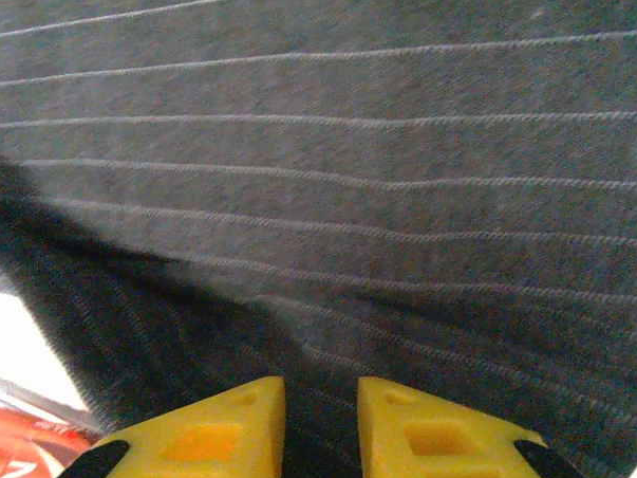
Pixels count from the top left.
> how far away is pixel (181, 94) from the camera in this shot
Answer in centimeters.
approx. 10.2 cm
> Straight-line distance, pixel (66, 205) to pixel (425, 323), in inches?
approx. 4.5 in
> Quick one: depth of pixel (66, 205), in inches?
approx. 5.2 in
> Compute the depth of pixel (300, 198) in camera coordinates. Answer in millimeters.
approx. 102 mm
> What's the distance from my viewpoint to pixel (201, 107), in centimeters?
approx. 10.1 cm
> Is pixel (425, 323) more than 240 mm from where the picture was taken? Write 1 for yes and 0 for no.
0
